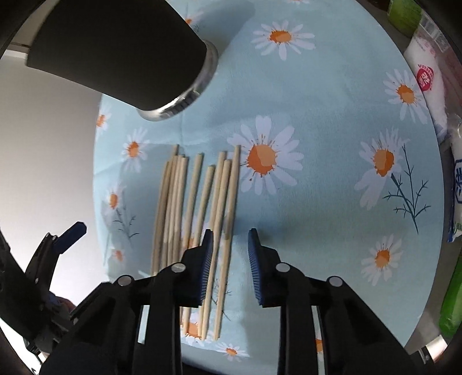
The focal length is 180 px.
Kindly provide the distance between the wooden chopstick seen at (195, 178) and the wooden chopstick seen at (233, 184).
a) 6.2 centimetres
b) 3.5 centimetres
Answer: b)
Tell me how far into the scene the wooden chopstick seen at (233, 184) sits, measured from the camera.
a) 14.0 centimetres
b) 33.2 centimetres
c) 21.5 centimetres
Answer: a)
